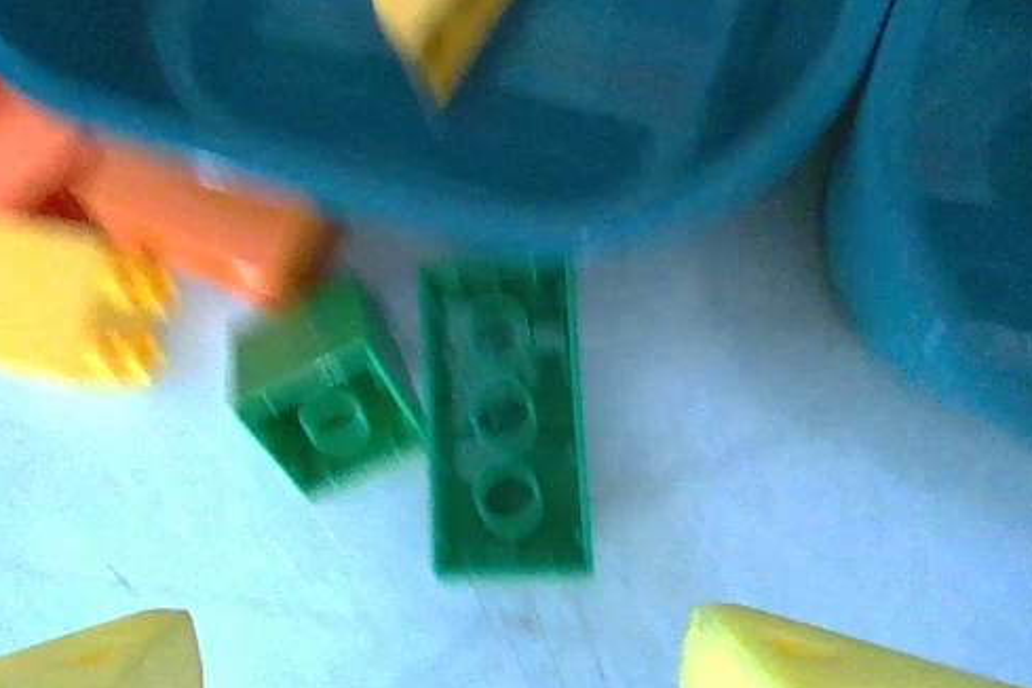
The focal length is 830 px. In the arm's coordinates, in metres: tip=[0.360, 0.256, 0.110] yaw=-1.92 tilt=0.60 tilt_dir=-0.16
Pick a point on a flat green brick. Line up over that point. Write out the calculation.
Flat green brick: at (505, 412)
Going straight down, the gripper lands at: (486, 561)
Gap right in the image ≈ 0.004 m
Gap up in the image ≈ 0.029 m
Image right, in the arm's axes = (cos(yaw), sin(yaw)) = (cos(-1.92), sin(-1.92)) = (-0.342, -0.940)
Image up, in the arm's axes = (-sin(yaw), cos(yaw)) = (0.940, -0.342)
Move = gap right * image right + gap up * image up = 0.004 * (-0.342, -0.940) + 0.029 * (0.940, -0.342) = (0.026, -0.014) m
New position = tip + move = (0.360, 0.256) + (0.026, -0.014) = (0.386, 0.242) m
Length of the move = sqrt(0.026^2 + (-0.014)^2) = 0.030 m
Lined up before the move (within 0.02 m)? 0.030 >= 0.02, so no
